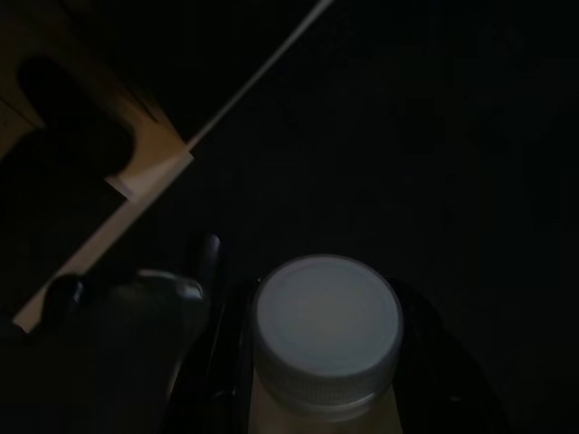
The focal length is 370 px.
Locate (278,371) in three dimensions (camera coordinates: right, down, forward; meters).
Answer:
(-0.002, 0.032, 0.074)

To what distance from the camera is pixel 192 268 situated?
523 millimetres

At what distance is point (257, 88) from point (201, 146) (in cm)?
12.7

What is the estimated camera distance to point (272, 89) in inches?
22.65

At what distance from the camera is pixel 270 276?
0.090 m

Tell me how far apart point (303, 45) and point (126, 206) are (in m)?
0.370

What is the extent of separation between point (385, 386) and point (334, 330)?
0.052ft

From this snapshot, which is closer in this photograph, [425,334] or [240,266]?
[425,334]

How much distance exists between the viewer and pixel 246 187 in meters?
0.556

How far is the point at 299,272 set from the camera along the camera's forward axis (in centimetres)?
8.8

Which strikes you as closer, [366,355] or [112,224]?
[366,355]

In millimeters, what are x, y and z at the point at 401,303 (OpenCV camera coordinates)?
(26, 21, 85)

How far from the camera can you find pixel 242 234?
0.546 metres

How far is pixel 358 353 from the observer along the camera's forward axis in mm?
73

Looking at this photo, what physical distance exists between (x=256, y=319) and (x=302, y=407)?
0.020m

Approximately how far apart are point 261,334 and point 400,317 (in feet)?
0.100

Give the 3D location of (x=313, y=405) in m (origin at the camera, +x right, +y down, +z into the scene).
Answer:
(0.005, 0.039, 0.074)

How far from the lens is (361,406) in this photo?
2.96 inches

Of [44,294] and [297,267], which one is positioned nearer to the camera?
[297,267]

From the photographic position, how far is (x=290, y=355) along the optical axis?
7.3 centimetres
